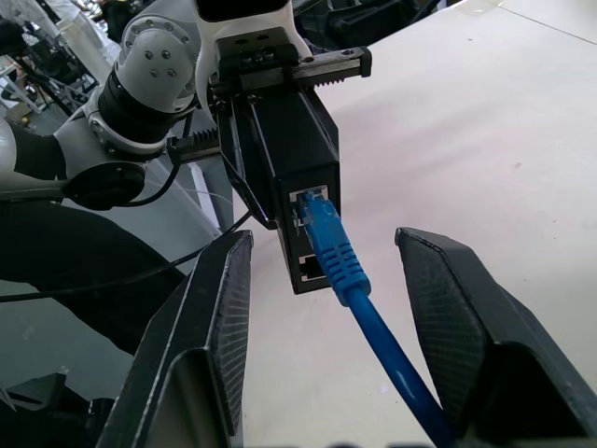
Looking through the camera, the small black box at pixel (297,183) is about 0.116m away.
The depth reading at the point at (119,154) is 0.275m.
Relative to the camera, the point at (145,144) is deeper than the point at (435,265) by 0.196m.
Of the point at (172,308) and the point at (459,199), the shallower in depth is the point at (172,308).
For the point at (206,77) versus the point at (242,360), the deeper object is the point at (206,77).
